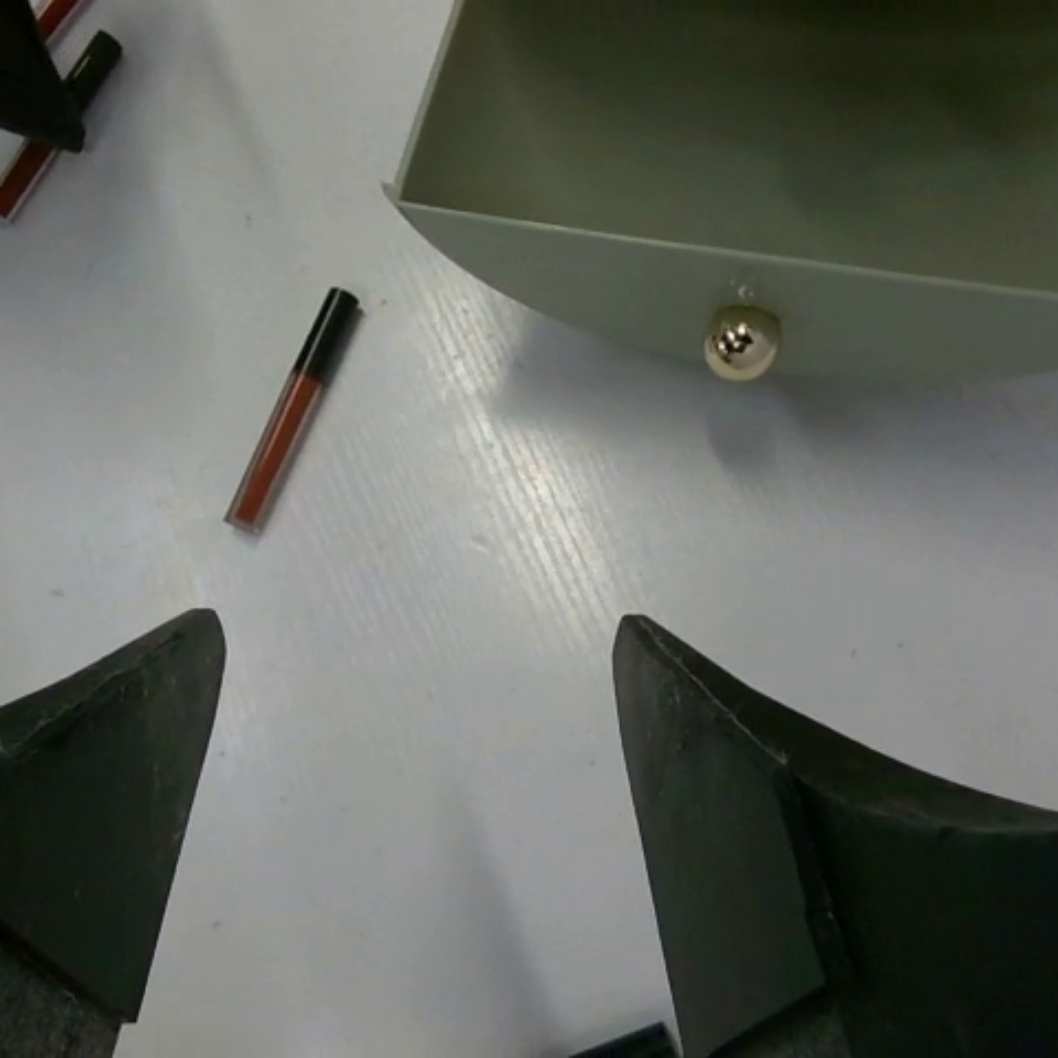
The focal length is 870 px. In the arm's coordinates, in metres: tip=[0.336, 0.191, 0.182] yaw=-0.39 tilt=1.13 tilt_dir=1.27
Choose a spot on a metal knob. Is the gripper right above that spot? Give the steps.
Metal knob: at (743, 336)
Where the gripper would land: (517, 692)
Offset right in the picture ≈ 0.075 m
Offset up in the picture ≈ 0.097 m
Picture right, in the arm's axes = (cos(yaw), sin(yaw)) = (cos(-0.39), sin(-0.39)) = (0.925, -0.380)
Picture up, in the arm's axes = (-sin(yaw), cos(yaw)) = (0.380, 0.925)
Move = offset right × picture right + offset up × picture up = 0.075 × (0.925, -0.380) + 0.097 × (0.380, 0.925) = (0.106, 0.061) m
Goal = tip + move = (0.336, 0.191) + (0.106, 0.061) = (0.442, 0.252) m
Length of the move = √(0.106² + 0.061²) = 0.122 m
Lined up (within 0.02 m)? 0.122 ≥ 0.02, so no
